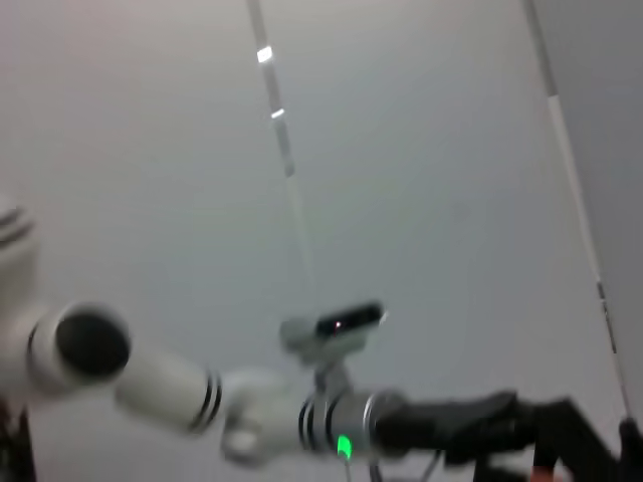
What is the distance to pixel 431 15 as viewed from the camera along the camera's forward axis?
84.2cm

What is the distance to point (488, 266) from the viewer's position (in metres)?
0.837

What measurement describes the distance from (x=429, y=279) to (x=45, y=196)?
501 mm

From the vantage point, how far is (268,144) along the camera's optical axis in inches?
31.43

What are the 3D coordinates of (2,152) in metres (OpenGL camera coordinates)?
(-0.398, 0.111, -0.750)

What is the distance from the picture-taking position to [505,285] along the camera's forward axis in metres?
0.839

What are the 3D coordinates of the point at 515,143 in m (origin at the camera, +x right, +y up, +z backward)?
(0.261, 0.139, -0.851)

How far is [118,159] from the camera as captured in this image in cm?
76.9

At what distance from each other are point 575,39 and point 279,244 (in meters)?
0.472

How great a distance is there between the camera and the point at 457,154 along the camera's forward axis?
83.8cm

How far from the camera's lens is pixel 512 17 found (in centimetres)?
86.0

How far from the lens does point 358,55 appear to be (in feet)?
2.701

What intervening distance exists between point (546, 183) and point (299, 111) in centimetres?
35.6

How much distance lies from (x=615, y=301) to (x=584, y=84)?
293 millimetres

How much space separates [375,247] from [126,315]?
0.331m

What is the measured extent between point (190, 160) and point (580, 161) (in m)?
0.523

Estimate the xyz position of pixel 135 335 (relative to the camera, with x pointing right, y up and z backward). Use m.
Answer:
(-0.242, -0.117, -0.765)

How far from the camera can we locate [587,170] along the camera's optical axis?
0.828m
